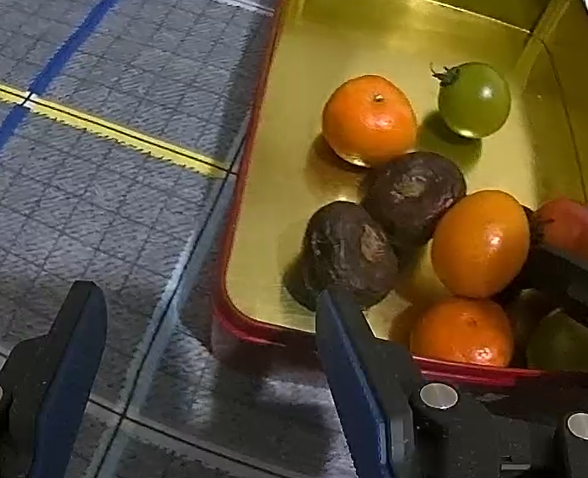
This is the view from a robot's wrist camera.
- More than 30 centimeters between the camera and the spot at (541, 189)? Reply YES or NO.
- NO
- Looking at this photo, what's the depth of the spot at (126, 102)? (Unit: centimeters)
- 22.3 centimeters
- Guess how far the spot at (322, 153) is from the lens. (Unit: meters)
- 0.227 meters
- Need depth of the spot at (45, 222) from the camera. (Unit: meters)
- 0.190 meters
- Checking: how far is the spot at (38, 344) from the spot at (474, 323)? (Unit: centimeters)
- 13.8 centimeters
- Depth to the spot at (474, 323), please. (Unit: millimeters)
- 171 millimeters
